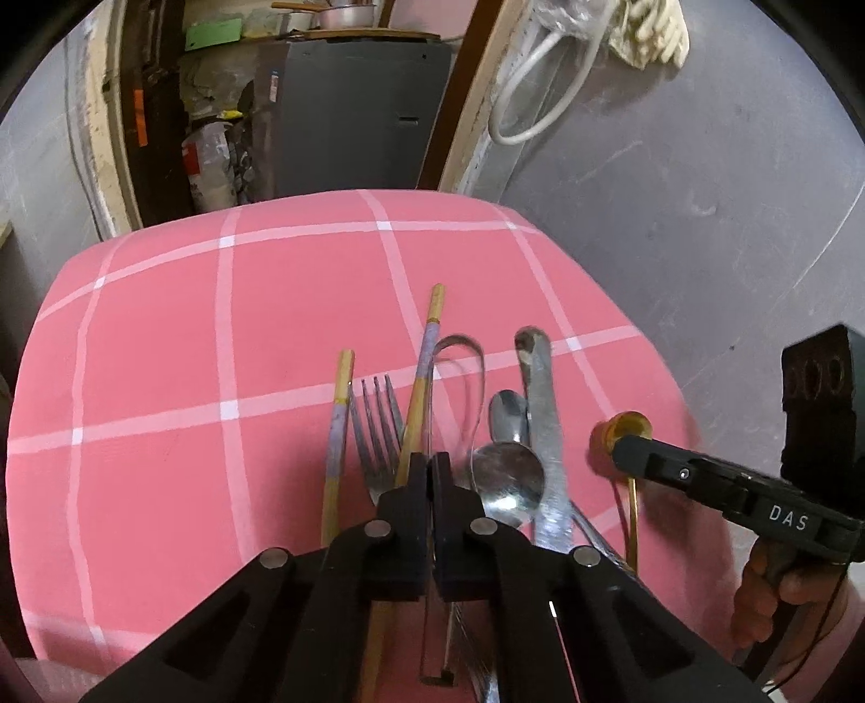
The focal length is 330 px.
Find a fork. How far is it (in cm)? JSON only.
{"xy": [385, 435], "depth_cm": 15.0}
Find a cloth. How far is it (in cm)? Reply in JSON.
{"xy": [175, 393], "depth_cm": 13.0}
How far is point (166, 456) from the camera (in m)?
0.116
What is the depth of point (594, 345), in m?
0.208
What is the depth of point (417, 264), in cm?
19.7
